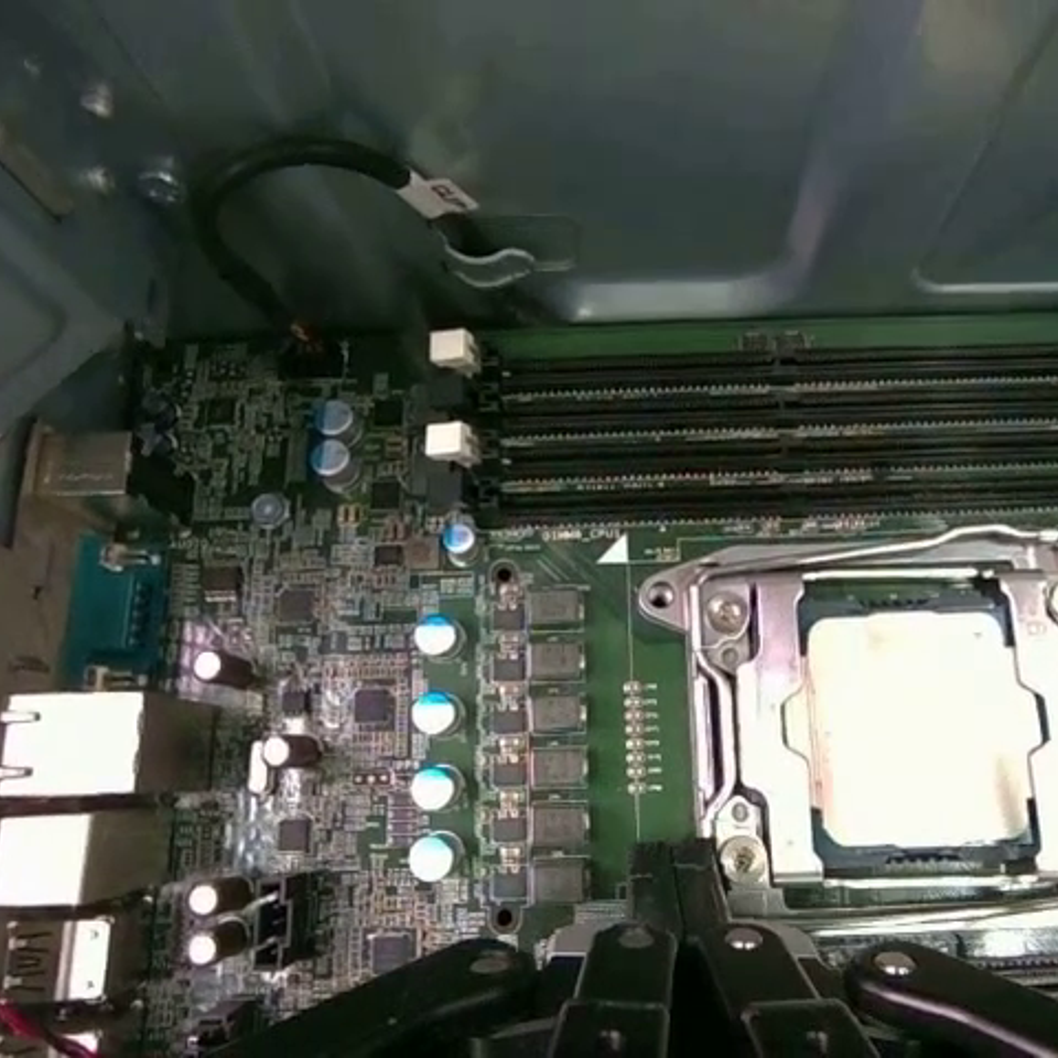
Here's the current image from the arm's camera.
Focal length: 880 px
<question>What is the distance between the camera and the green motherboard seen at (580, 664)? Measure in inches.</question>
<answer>7 in</answer>
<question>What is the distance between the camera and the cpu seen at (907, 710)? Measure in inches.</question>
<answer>7 in</answer>
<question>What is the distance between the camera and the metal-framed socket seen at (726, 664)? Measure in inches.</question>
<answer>7 in</answer>
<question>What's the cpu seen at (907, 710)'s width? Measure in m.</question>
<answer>0.04 m</answer>
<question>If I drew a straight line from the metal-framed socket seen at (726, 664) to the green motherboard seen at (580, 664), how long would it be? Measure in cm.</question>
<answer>3 cm</answer>
